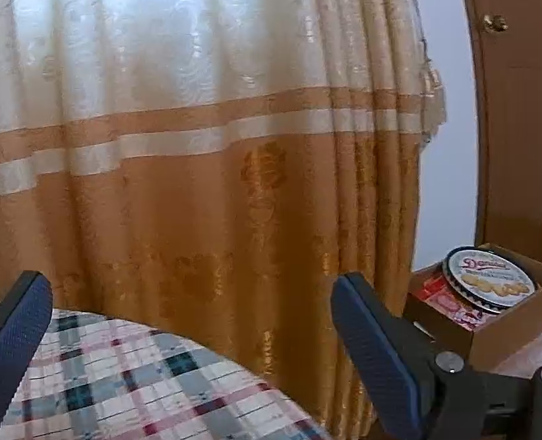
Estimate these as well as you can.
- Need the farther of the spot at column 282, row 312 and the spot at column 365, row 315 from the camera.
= spot at column 282, row 312
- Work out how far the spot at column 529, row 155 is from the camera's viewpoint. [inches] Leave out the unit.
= 40.7
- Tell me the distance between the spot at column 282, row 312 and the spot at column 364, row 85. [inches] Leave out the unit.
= 16.1
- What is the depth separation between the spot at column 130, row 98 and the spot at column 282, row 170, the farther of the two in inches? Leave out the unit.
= 5.4
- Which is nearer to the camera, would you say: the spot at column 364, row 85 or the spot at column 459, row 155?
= spot at column 364, row 85
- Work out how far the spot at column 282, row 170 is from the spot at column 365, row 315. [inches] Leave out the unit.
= 21.7
